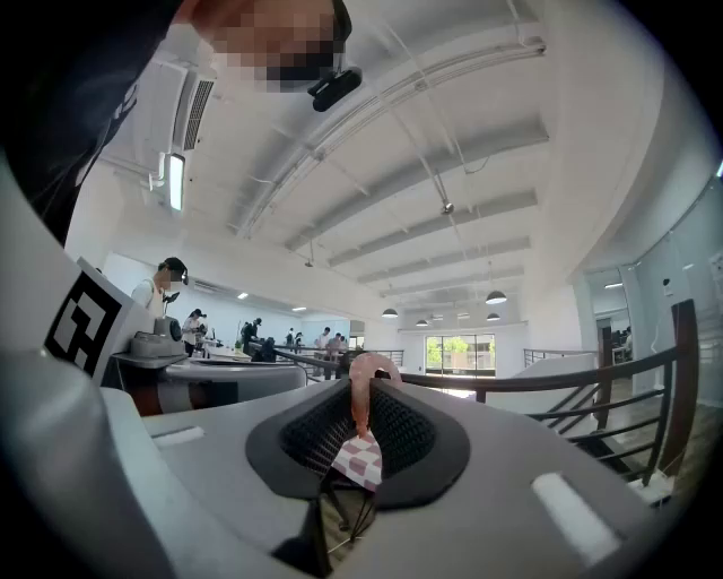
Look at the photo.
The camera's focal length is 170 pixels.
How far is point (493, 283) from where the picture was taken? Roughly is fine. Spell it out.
Sixteen feet.
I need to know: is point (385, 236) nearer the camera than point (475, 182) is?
No.
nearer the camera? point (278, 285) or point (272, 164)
Point (272, 164).
